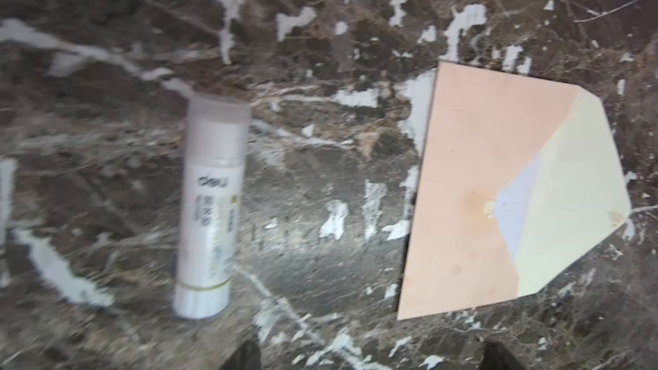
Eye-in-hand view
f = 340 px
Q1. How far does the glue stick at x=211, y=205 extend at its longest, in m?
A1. 0.098 m

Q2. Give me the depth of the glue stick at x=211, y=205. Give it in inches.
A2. 5.9 in

